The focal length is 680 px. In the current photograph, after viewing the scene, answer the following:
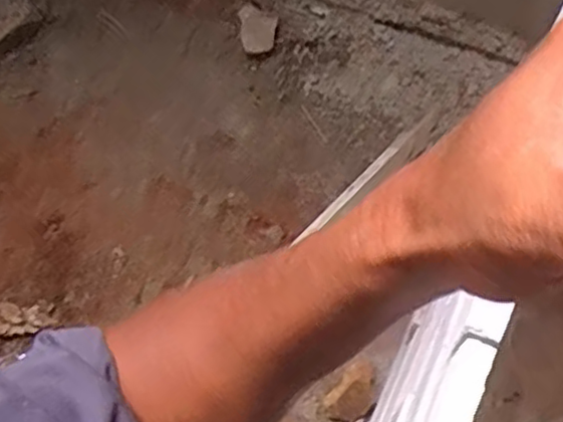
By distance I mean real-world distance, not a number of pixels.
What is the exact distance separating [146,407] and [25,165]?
126.3 cm

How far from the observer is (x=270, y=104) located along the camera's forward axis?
158.6 centimetres

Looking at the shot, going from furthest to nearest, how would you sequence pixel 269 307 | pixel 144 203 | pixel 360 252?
pixel 144 203 > pixel 269 307 > pixel 360 252

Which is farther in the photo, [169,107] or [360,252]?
[169,107]

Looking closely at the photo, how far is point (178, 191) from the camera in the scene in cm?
150.0

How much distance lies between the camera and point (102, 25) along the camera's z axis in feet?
5.11

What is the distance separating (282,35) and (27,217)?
0.72m

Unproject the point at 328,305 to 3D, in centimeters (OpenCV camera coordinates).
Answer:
(1.7, 3.4, 24.0)

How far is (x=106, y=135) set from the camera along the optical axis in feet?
5.03

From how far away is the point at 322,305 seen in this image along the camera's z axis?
24.1 centimetres

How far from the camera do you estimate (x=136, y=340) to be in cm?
31.9

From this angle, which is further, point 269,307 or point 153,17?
point 153,17

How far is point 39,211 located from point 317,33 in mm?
769

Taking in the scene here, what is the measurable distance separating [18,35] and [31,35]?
0.091 ft

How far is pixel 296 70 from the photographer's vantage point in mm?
1614

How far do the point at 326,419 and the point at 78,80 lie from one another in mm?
906

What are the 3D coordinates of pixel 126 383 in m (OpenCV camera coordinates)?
(-0.073, 0.081, 0.317)

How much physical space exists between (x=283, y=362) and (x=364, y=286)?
6.6 centimetres

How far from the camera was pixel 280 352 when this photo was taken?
26.8 cm

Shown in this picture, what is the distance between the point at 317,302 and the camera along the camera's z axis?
0.24m

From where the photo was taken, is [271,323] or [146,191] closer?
[271,323]

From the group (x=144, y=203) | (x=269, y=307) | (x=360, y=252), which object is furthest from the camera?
(x=144, y=203)

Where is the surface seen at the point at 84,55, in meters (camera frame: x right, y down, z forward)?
(-0.450, -0.355, 1.539)
